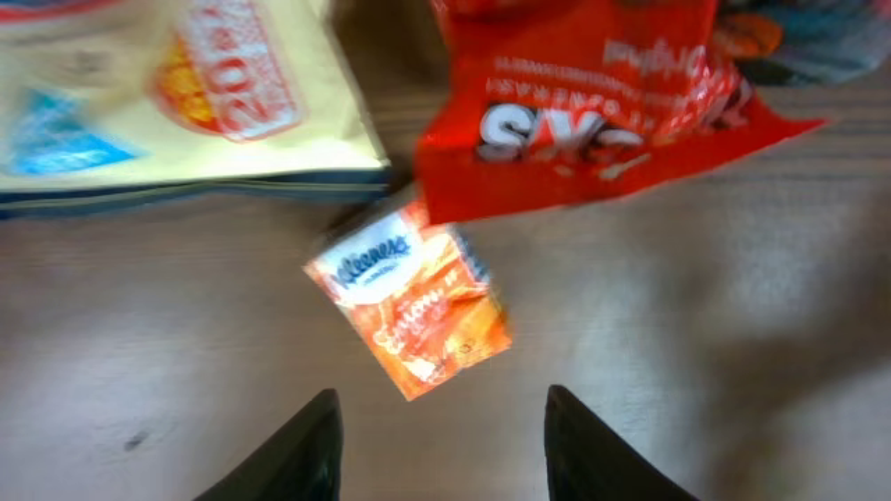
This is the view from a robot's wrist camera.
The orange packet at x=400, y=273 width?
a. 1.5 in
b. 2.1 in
b
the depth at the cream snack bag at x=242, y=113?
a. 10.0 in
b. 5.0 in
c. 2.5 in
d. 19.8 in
b
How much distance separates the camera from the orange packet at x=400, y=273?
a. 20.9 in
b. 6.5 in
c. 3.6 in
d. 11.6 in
b
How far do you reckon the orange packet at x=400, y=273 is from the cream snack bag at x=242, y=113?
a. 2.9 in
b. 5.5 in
a
